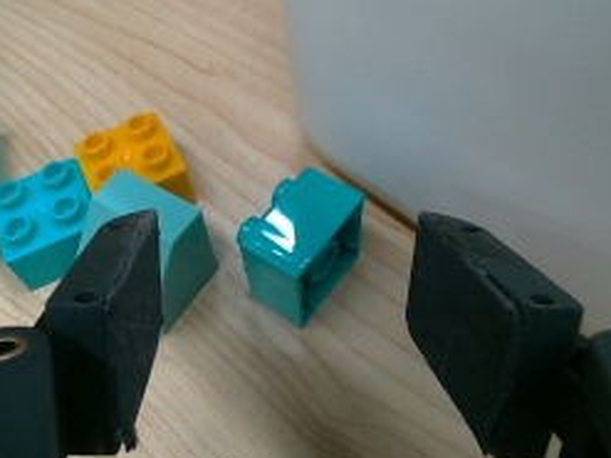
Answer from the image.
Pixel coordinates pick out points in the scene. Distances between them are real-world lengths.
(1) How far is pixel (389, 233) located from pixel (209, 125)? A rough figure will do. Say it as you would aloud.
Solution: three inches
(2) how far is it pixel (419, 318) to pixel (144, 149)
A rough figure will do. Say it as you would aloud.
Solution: four inches
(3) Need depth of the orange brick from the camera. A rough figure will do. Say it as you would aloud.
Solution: seven inches
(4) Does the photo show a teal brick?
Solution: yes
